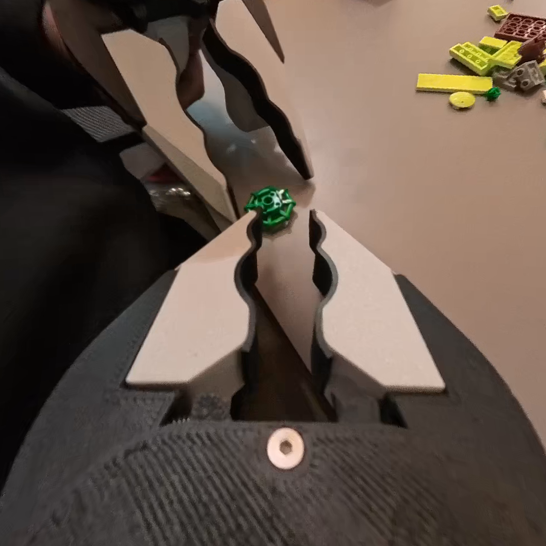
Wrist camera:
the point at [57, 398] depth (from camera) ... 6.6cm.
depth separation the point at [185, 406] to the point at [101, 86] ... 5.7cm.
camera-nearest of the point at [542, 314] and the point at [460, 128] ... The point at [542, 314].
the point at [268, 23] z distance from camera ... 15.2cm.
estimated 3D distance, the point at [137, 211] to the point at [542, 314] ... 21.2cm.
estimated depth of the point at [137, 211] ... 17.9cm.
